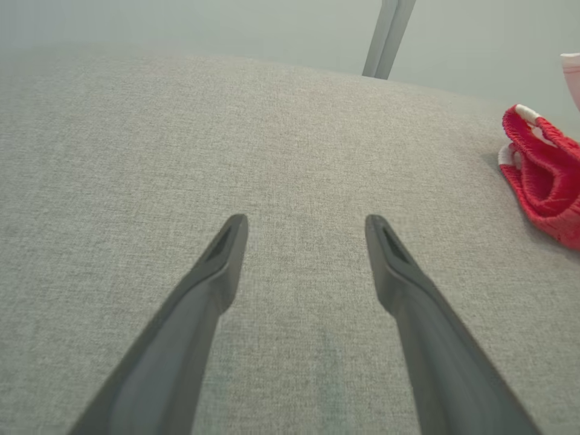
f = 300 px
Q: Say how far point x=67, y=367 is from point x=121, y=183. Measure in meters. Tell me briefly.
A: It's about 0.108 meters.
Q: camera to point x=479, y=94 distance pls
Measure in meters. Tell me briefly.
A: The camera is 0.722 meters from point x=479, y=94.
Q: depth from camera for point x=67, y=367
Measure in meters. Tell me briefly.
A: 0.127 meters.
